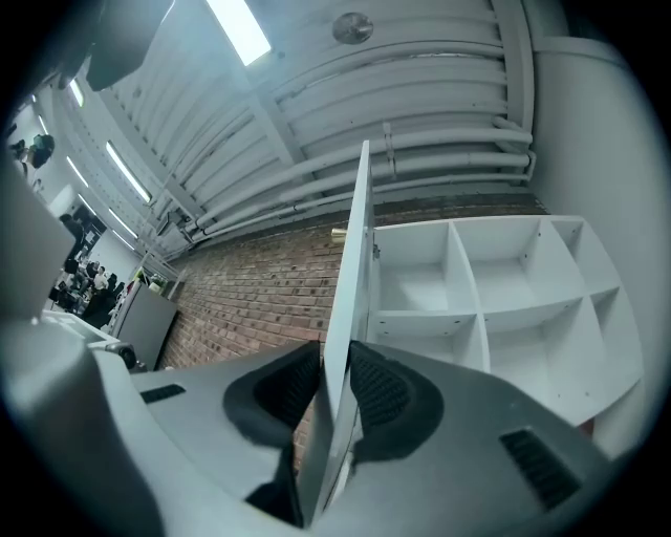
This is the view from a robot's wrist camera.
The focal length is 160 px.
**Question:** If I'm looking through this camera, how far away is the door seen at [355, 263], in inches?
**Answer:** 5.1

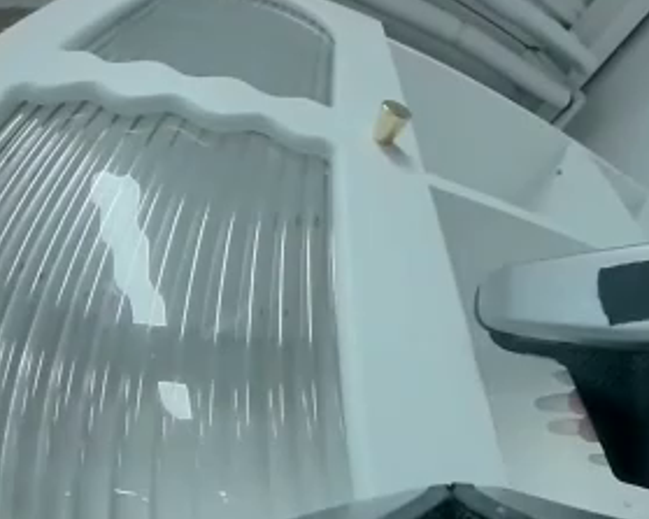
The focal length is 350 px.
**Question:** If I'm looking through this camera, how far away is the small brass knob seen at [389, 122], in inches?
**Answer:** 8.0

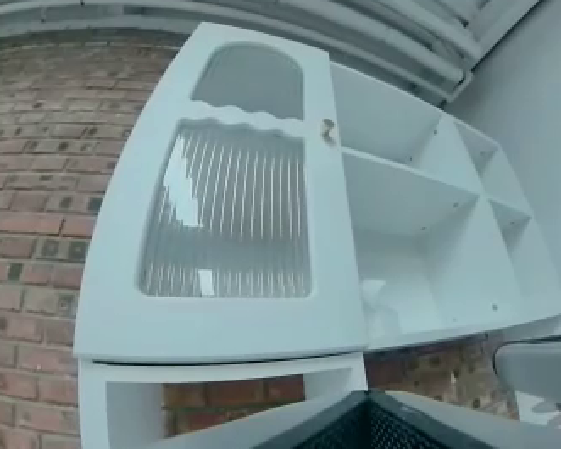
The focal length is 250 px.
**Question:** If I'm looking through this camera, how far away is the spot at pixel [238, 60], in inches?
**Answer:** 19.1

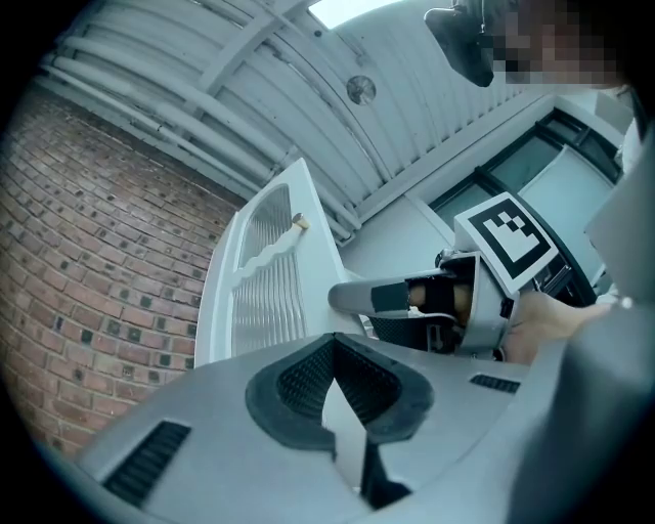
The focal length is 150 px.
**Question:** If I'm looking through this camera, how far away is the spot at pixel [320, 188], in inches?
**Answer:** 43.4

